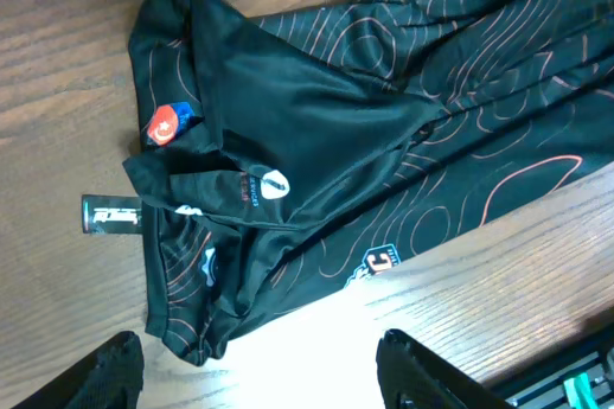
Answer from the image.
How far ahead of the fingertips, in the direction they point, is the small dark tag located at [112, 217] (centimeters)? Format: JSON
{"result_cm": 20.4}
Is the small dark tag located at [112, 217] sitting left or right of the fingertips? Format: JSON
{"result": "left"}
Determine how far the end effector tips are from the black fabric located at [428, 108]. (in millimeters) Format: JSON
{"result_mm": 266}
